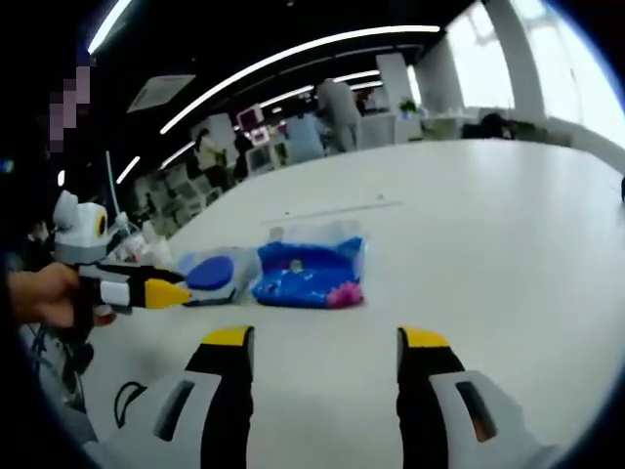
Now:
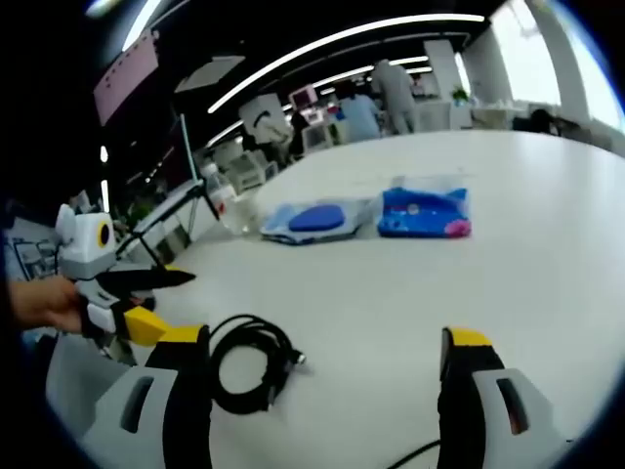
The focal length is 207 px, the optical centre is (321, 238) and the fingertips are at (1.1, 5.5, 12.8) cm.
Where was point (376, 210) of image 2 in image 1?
[258, 268]
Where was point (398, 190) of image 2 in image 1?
[277, 244]
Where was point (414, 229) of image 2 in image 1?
[292, 296]
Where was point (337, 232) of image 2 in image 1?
[217, 294]
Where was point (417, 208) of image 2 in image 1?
[301, 265]
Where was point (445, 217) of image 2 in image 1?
[333, 278]
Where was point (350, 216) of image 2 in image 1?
[237, 272]
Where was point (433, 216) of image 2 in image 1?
[315, 278]
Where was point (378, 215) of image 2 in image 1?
[258, 275]
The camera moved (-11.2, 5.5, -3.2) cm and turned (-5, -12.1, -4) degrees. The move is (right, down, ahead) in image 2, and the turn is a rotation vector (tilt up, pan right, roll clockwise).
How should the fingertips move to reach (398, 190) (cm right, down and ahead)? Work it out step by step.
In image 1: (277, 244)
Lens distortion: too large to triangulate
Depth ≈ 28.0 cm
Right of the camera ≈ 11.1 cm
Down from the camera ≈ -7.0 cm
From the fingertips = (right, down, depth) - fingertips = (11.1, -7.0, 28.0) - (1.1, 5.5, 12.8) = (10.0, -12.5, 15.2) cm
Would closing now pinch that exact spot? no
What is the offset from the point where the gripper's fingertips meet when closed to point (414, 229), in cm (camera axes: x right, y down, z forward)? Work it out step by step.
In image 1: (292, 296)
Lens distortion: too large to triangulate
Depth ≈ 25.5 cm
Right of the camera ≈ 12.3 cm
Down from the camera ≈ -1.2 cm
From the fingertips = (right, down, depth) - fingertips = (12.3, -1.2, 25.5) - (1.1, 5.5, 12.8) = (11.2, -6.7, 12.7) cm
Would closing now pinch that exact spot? no
